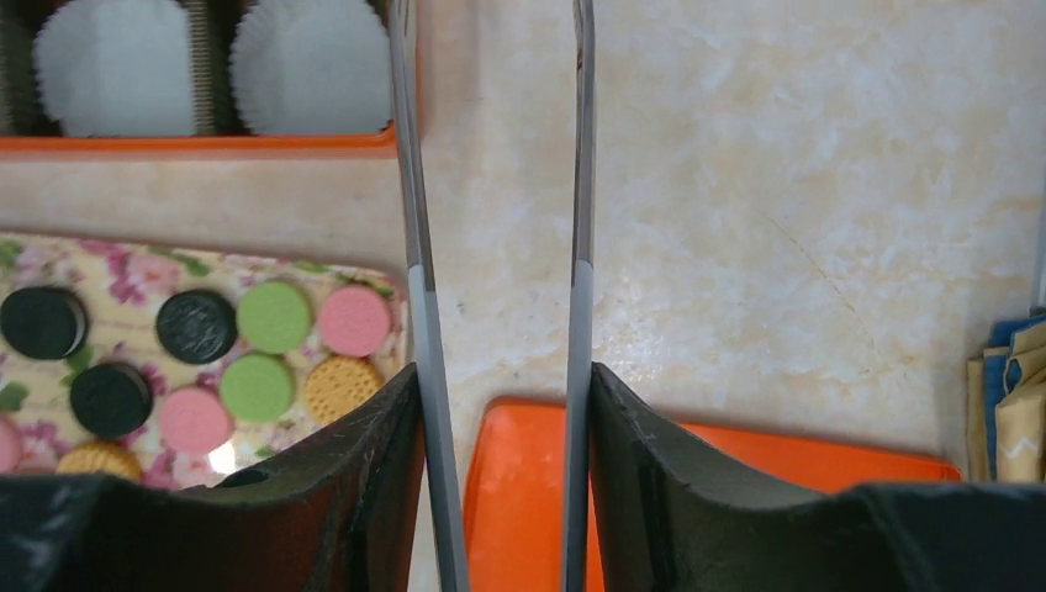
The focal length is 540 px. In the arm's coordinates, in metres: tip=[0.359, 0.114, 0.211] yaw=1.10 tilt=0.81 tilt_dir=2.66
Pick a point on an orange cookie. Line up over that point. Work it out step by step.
Orange cookie: at (343, 382)
Where the gripper would land: (509, 315)
Offset right in the picture ≈ -0.103 m
Offset up in the picture ≈ -0.042 m
Picture right, in the arm's axes = (cos(yaw), sin(yaw)) = (cos(1.10), sin(1.10)) = (0.454, 0.891)
Picture up, in the arm's axes = (-sin(yaw), cos(yaw)) = (-0.891, 0.454)
Move = offset right × picture right + offset up × picture up = -0.103 × (0.454, 0.891) + (-0.042) × (-0.891, 0.454) = (-0.009, -0.111) m
New position = tip + move = (0.359, 0.114) + (-0.009, -0.111) = (0.350, 0.003) m
Distance to move = √((-0.009)² + (-0.111)²) = 0.111 m
Lined up before the move (within 0.02 m)? 0.111 ≥ 0.02, so no
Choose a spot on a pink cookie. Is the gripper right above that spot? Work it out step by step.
Pink cookie: at (354, 321)
Where the gripper would land: (509, 315)
Offset right in the picture ≈ -0.096 m
Offset up in the picture ≈ -0.004 m
Picture right, in the arm's axes = (cos(yaw), sin(yaw)) = (cos(1.10), sin(1.10)) = (0.454, 0.891)
Picture up, in the arm's axes = (-sin(yaw), cos(yaw)) = (-0.891, 0.454)
Move = offset right × picture right + offset up × picture up = -0.096 × (0.454, 0.891) + (-0.004) × (-0.891, 0.454) = (-0.040, -0.087) m
New position = tip + move = (0.359, 0.114) + (-0.040, -0.087) = (0.319, 0.027) m
Distance to move = √((-0.040)² + (-0.087)²) = 0.096 m
Lined up (within 0.02 m)? 0.096 ≥ 0.02, so no
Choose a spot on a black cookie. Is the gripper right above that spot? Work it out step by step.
Black cookie: at (197, 315)
Where the gripper would land: (509, 315)
Offset right in the picture ≈ -0.189 m
Offset up in the picture ≈ -0.001 m
Picture right, in the arm's axes = (cos(yaw), sin(yaw)) = (cos(1.10), sin(1.10)) = (0.454, 0.891)
Picture up, in the arm's axes = (-sin(yaw), cos(yaw)) = (-0.891, 0.454)
Move = offset right × picture right + offset up × picture up = -0.189 × (0.454, 0.891) + (-0.001) × (-0.891, 0.454) = (-0.085, -0.169) m
New position = tip + move = (0.359, 0.114) + (-0.085, -0.169) = (0.274, -0.055) m
Distance to move = √((-0.085)² + (-0.169)²) = 0.189 m
Lined up (within 0.02 m)? 0.189 ≥ 0.02, so no
